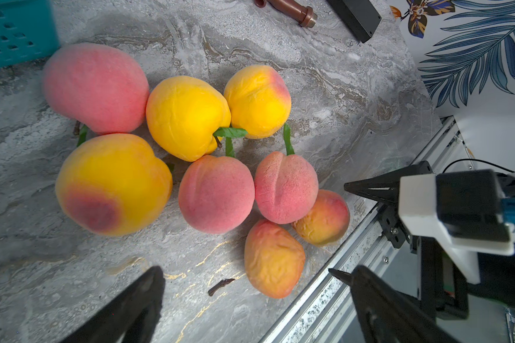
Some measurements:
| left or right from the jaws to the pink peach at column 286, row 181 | right |
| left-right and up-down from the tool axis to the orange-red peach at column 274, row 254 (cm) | right: 1.6, down: 7.9 |
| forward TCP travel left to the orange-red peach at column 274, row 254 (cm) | 8.0 |
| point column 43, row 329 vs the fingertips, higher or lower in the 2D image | lower |
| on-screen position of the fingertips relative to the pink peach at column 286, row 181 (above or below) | below |
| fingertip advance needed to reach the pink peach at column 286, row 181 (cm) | 11.1 |
